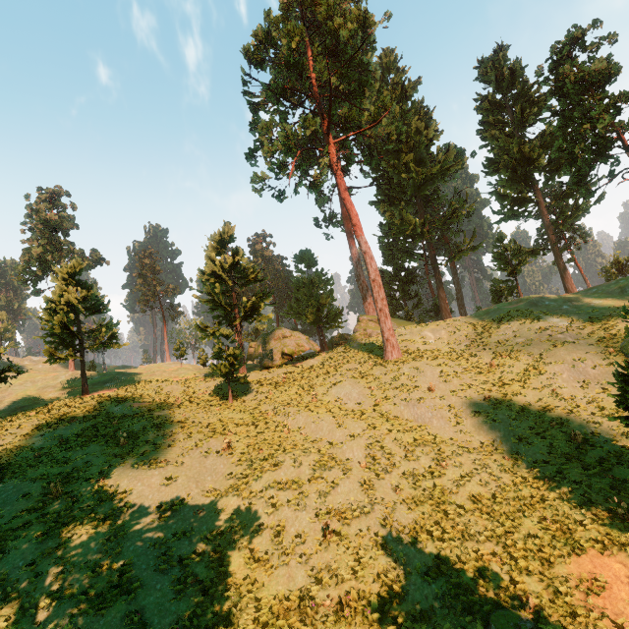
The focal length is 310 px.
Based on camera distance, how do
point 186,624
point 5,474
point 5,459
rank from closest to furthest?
point 186,624 → point 5,474 → point 5,459

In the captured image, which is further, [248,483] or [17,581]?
[248,483]

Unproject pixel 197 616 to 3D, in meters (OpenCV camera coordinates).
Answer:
(-4.04, 10.39, 10.81)

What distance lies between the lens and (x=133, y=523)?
13.9 m

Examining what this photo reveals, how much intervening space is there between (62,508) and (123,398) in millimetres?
14301

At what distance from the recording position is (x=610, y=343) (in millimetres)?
24016

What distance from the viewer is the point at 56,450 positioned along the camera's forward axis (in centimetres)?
1916

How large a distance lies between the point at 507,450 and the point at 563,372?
28.7ft

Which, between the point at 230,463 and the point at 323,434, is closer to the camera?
the point at 230,463

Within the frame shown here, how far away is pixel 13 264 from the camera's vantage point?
77.8 metres

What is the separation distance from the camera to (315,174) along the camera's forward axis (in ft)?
95.5

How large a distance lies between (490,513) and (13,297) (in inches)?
4041

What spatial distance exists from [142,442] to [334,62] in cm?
4111

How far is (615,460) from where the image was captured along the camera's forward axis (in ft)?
51.3

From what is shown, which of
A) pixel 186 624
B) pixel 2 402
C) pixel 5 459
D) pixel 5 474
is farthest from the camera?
pixel 2 402

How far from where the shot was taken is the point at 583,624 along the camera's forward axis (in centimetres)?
959

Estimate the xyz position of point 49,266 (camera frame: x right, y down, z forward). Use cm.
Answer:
(-4611, -830, 5475)

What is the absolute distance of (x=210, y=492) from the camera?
1612 centimetres

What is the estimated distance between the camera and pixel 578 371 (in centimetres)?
2205

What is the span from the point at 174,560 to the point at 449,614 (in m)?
10.4

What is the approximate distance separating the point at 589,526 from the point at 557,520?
1.03 meters

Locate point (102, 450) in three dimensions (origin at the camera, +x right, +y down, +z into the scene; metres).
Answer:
(-12.47, 8.01, 18.52)

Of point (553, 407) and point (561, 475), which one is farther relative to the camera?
point (553, 407)
